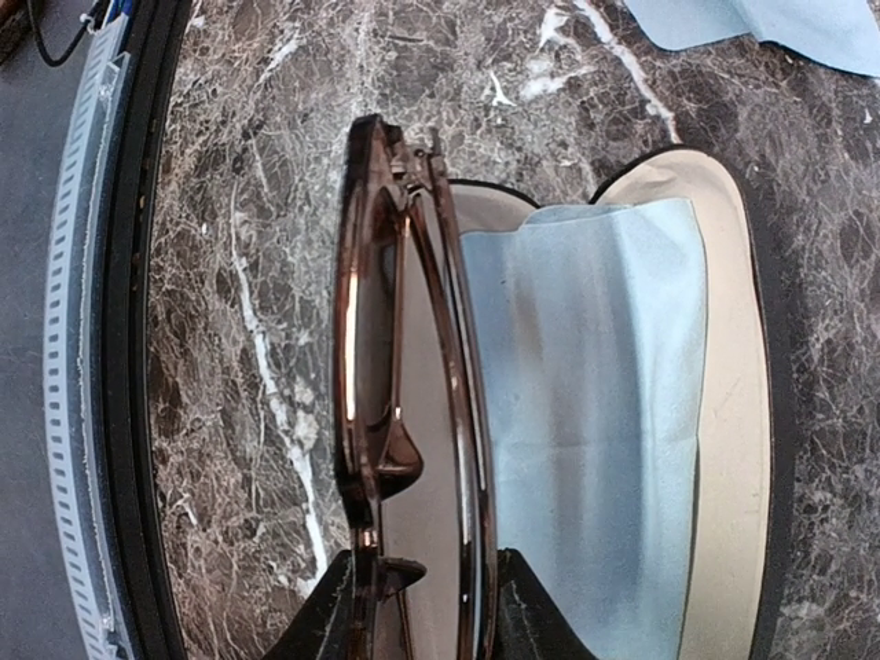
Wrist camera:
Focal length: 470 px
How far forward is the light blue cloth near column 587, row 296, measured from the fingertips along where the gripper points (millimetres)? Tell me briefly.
Around 51 mm forward.

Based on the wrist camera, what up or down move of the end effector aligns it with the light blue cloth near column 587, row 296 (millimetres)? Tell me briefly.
Should be 43 mm up.

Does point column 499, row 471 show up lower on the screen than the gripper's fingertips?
No.

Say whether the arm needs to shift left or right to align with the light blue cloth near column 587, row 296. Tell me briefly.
Hmm, right.

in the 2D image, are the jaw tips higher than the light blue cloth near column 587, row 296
No.

